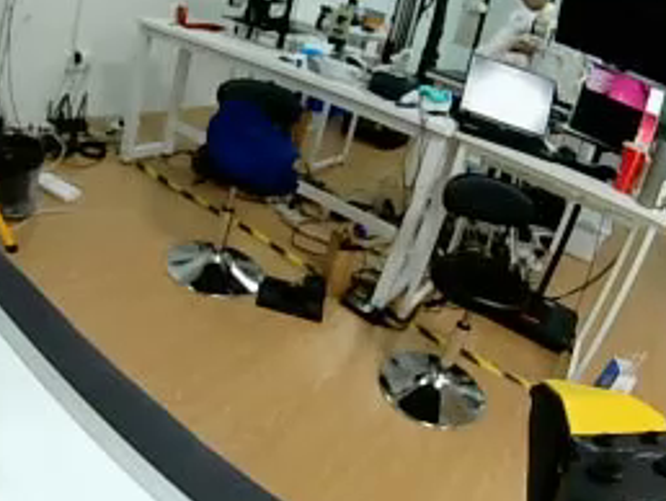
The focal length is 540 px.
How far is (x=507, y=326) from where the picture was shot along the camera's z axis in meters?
2.256

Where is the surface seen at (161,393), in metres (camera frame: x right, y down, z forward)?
(-0.450, 0.404, 1.407)

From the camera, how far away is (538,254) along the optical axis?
2741 mm

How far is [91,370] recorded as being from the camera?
395 mm

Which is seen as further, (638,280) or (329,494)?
(638,280)

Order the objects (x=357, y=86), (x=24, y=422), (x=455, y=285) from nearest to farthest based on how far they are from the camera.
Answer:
(x=24, y=422)
(x=455, y=285)
(x=357, y=86)

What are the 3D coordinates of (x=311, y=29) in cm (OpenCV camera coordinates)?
(-9.3, -116.2, 272.4)

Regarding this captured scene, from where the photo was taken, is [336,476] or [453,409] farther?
[453,409]

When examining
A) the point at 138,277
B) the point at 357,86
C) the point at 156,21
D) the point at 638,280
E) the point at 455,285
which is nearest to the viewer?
the point at 455,285

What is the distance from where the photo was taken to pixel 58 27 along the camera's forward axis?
2421 mm

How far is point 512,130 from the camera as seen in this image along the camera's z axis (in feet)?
6.301

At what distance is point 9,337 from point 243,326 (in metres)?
1.413

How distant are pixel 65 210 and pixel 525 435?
1938 mm

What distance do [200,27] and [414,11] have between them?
2130 millimetres

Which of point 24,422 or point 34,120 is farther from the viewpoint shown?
point 34,120

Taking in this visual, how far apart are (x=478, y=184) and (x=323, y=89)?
2.185 feet

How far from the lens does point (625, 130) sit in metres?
1.701

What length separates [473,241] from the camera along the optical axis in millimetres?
2570

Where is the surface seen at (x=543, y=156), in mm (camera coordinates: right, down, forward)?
(735, -292, 1766)

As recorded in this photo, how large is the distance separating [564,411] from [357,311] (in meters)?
1.967

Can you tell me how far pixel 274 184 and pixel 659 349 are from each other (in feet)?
7.013

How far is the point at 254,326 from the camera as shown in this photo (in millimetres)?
1803

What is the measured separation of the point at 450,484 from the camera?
1.412 metres
